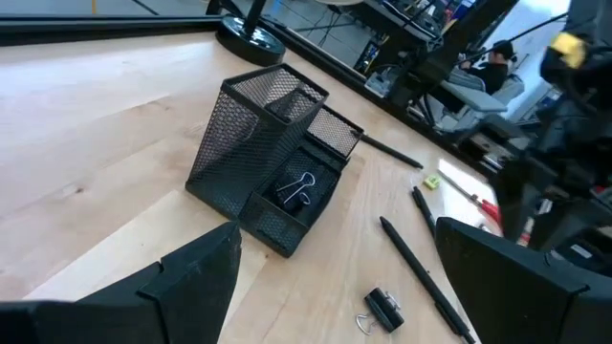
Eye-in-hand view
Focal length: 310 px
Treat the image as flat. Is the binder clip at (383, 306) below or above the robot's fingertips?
In the image, the binder clip at (383, 306) is below the robot's fingertips.
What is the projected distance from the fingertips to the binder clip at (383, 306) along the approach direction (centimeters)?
Approx. 9.9 cm.
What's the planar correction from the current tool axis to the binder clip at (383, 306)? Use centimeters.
Go 4.9 cm to the right and 12.7 cm down.
